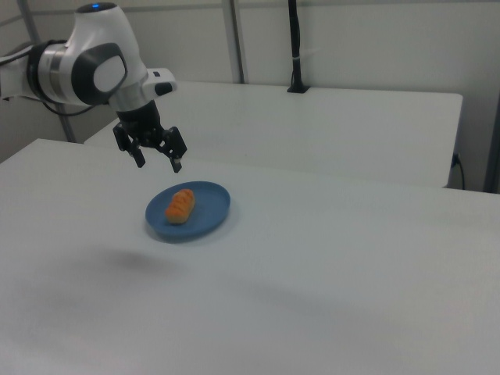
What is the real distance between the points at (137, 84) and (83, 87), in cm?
12.6
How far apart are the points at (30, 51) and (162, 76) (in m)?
0.224
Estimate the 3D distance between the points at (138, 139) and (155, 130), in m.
0.046
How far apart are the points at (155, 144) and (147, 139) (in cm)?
1.8
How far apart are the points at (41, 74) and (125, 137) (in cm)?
25.7
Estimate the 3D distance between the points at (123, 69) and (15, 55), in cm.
17.3
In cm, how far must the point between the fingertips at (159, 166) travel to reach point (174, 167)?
5.2
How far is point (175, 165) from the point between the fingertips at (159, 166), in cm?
5.3
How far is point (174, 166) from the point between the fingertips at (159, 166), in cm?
5.3
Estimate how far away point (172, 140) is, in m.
0.920
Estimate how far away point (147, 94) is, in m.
0.866
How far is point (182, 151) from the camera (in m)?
0.950
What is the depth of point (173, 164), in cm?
97.1
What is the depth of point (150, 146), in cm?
96.0
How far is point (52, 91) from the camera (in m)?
0.762
